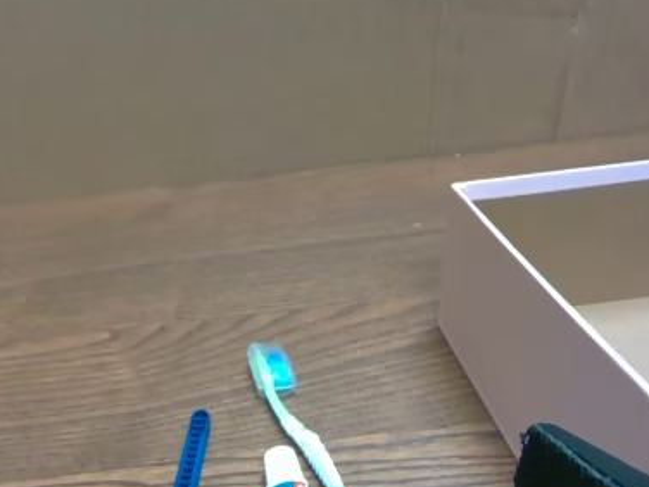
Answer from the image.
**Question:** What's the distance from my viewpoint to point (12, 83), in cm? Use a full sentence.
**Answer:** In camera coordinates, point (12, 83) has a depth of 50.7 centimeters.

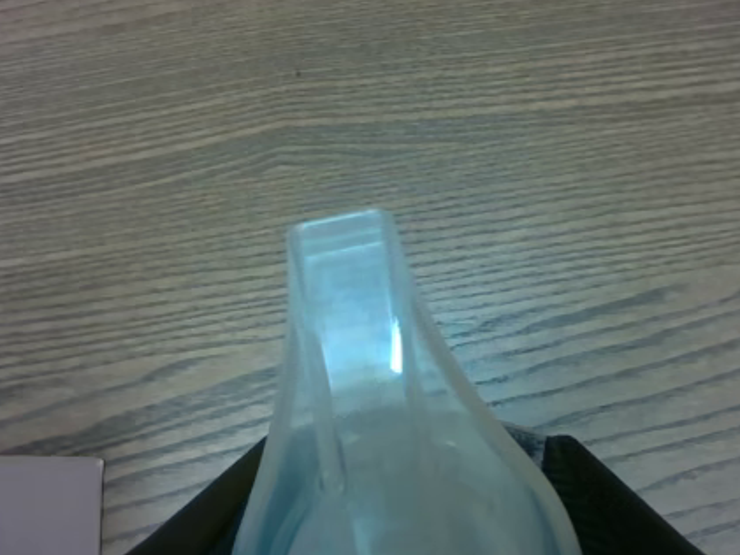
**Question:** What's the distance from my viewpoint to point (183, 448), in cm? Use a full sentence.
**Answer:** In camera coordinates, point (183, 448) has a depth of 22.4 centimeters.

